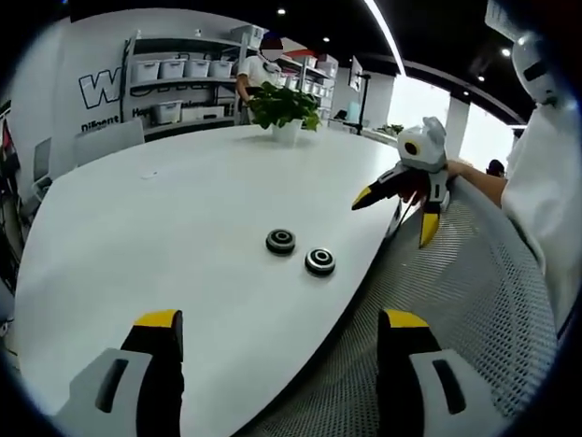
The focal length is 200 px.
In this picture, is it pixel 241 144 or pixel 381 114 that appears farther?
pixel 381 114

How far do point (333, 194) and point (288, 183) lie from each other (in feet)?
0.39

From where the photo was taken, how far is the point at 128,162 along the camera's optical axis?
57.1 centimetres

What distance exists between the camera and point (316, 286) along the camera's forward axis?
0.804 ft

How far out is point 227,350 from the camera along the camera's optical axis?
0.16 m

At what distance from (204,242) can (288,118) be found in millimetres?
746

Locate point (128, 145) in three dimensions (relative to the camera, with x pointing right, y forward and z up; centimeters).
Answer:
(-93.7, 79.9, 43.2)

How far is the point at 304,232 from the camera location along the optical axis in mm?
337

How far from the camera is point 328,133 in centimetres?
151.8

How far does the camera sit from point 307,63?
117.89 inches

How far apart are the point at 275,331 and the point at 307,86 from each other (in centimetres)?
426.9

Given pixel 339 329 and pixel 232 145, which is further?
pixel 232 145

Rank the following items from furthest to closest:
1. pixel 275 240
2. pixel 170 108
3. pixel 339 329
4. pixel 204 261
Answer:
pixel 170 108, pixel 275 240, pixel 204 261, pixel 339 329

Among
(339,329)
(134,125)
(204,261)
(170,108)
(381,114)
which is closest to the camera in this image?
(339,329)

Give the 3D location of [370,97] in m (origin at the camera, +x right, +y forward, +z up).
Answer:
(2.282, 4.589, 3.481)

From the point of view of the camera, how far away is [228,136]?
97.2cm

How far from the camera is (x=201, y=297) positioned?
20.4cm

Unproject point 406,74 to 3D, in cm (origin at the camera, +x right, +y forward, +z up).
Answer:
(318.4, 364.0, 397.9)

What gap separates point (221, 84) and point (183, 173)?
262.1 centimetres

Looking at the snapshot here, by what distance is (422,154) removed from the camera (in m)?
0.24

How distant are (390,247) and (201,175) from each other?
0.49 metres

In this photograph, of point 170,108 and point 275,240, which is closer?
point 275,240

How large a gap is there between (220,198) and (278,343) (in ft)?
1.03
